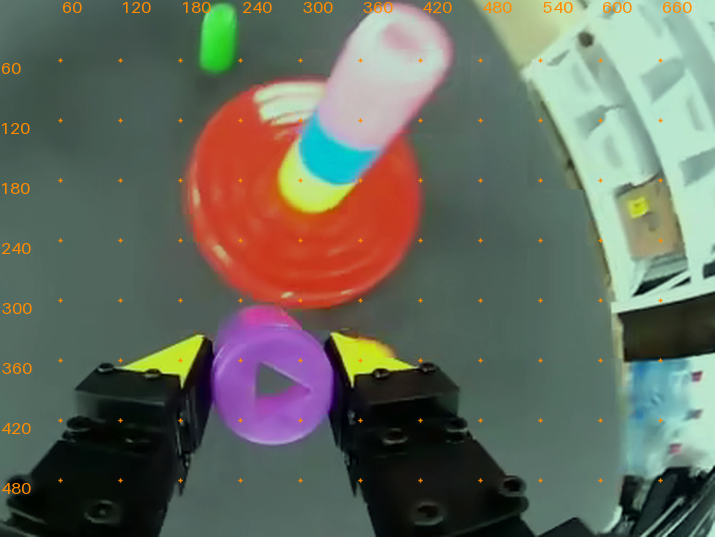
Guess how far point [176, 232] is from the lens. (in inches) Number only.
9.3
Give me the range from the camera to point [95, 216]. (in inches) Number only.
8.4
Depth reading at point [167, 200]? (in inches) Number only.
9.2
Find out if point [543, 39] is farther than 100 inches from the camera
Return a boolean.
False
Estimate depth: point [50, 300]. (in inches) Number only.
7.7
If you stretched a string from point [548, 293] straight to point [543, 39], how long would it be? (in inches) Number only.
79.6
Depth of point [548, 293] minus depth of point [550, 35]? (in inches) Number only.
-52.3
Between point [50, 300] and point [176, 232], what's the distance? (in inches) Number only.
4.3
